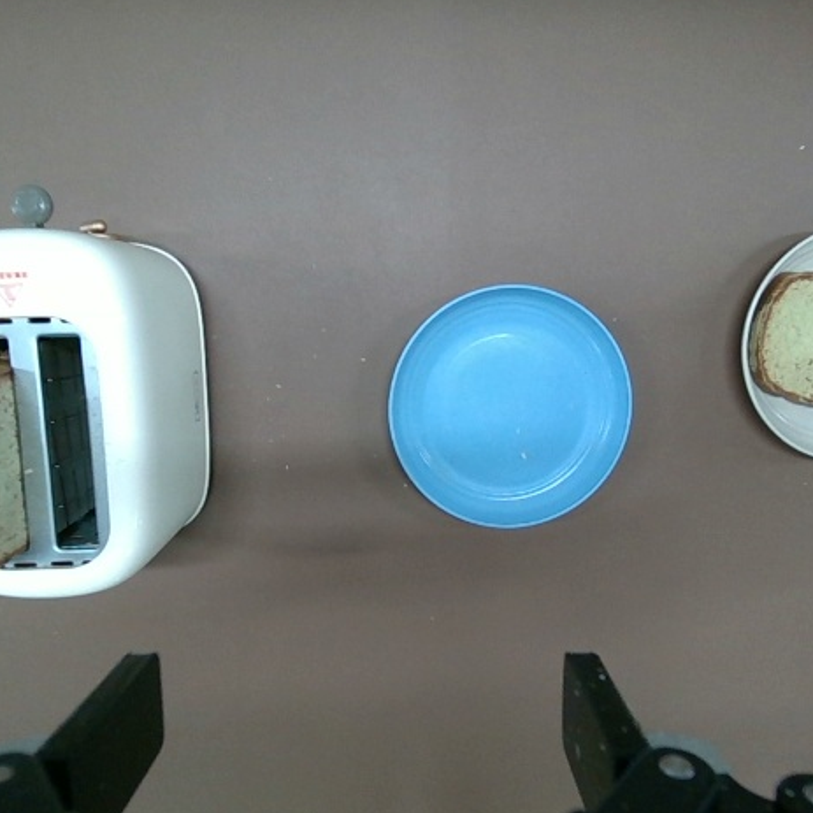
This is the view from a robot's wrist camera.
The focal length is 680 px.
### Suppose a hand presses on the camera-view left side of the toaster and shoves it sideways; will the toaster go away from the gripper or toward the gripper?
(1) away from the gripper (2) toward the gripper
2

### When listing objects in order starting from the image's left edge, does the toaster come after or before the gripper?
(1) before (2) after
1

